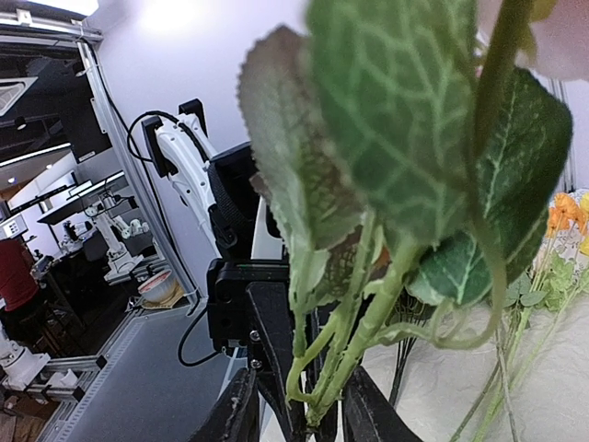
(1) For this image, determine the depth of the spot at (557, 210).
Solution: 403 mm
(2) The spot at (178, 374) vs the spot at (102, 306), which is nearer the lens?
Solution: the spot at (178, 374)
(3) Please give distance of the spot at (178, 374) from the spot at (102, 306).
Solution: 3478 mm
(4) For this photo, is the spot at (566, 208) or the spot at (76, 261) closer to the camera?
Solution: the spot at (566, 208)
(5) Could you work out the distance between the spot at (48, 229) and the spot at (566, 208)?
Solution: 4606 mm
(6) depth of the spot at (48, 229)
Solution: 3182 mm
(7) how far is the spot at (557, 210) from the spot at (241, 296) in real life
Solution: 530 mm
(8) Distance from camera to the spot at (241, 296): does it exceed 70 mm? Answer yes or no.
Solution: yes
